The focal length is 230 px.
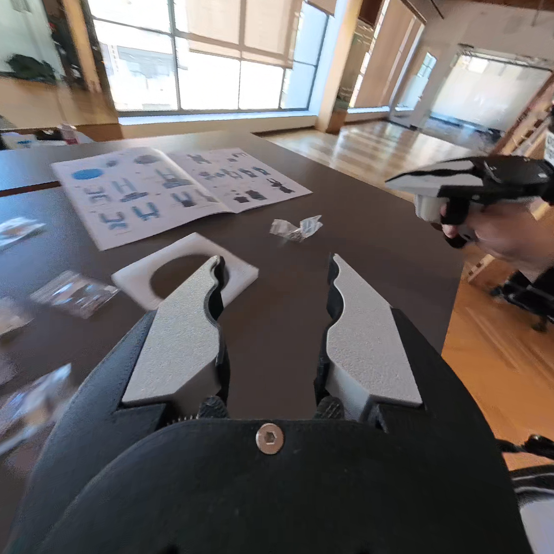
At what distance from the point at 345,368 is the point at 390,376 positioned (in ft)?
0.041

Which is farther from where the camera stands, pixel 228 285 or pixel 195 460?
pixel 228 285

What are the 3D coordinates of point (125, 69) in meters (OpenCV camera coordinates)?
(-1.814, -2.482, 2.786)

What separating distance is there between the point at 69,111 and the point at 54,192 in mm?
2711

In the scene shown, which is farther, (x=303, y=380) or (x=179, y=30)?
(x=179, y=30)

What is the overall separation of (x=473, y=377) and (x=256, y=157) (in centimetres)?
183.5

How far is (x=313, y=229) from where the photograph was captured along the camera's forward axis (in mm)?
384

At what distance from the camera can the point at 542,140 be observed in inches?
116.04

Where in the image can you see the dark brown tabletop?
(359, 269)

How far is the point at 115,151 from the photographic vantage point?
1.646 ft

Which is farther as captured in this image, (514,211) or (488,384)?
(488,384)

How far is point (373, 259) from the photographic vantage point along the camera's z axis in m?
0.379

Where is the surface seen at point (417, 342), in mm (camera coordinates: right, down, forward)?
(46, 22, 77)

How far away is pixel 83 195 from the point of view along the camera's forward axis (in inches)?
14.44

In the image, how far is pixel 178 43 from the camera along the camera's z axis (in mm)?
3029

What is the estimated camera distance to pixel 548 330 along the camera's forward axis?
1927mm

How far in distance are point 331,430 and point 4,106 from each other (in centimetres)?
314.9

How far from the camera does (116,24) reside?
2.522 metres
